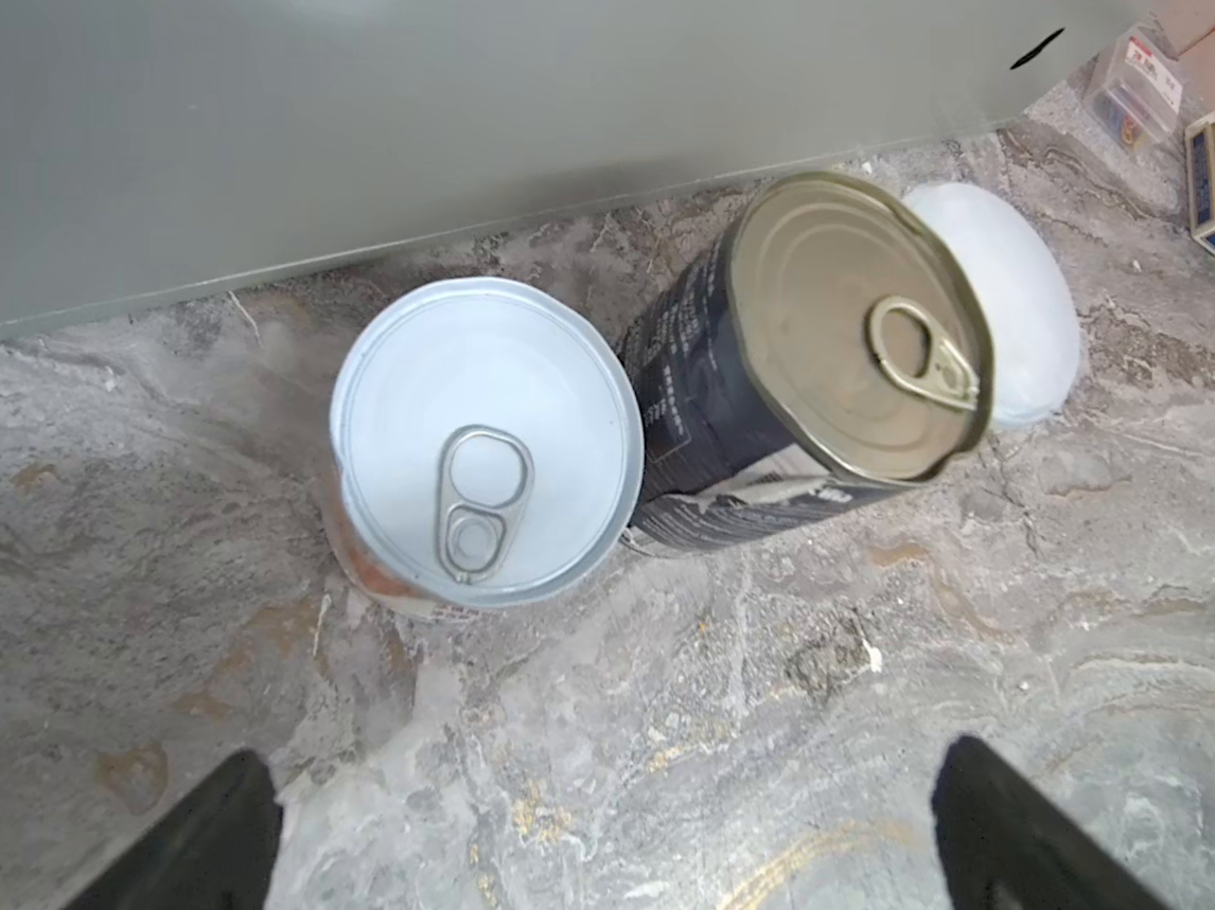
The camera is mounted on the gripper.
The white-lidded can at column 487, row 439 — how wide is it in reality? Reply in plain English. 7.3cm, roughly.
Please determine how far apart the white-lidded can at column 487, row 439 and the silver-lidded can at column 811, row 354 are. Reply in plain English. ~7.6cm
